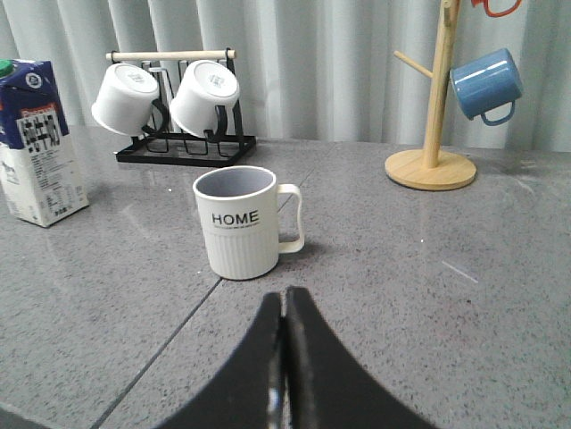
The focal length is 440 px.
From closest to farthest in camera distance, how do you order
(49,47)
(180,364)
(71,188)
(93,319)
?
(180,364)
(93,319)
(71,188)
(49,47)

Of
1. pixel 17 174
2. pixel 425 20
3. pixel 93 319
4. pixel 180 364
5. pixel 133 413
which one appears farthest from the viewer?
pixel 425 20

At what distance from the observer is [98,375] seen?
0.353 meters

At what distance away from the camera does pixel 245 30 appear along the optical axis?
0.815 metres

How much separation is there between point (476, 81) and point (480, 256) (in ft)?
0.749

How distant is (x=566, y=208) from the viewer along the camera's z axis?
536 mm

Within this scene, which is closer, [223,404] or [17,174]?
[223,404]

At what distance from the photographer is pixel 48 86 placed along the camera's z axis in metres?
0.546

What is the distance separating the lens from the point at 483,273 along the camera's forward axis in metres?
0.435

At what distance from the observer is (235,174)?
46.7 centimetres

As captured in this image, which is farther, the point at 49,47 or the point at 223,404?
the point at 49,47

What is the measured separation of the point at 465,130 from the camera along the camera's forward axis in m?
0.755

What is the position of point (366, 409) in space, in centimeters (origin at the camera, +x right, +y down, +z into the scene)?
(1.2, 2.9, 6.4)

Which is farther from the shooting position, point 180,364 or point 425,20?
point 425,20

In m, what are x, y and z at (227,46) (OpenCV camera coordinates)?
(-0.104, -0.295, 0.824)

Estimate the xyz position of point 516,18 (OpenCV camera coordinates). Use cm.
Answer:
(34.5, -27.4, 65.6)

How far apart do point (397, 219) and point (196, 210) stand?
0.870 ft

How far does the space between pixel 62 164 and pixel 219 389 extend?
0.590 metres

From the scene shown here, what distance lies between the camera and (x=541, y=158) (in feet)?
2.223

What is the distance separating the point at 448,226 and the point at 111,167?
0.559m

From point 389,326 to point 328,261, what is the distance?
0.361ft

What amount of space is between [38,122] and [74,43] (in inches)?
18.78

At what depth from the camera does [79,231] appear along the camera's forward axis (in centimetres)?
57.0
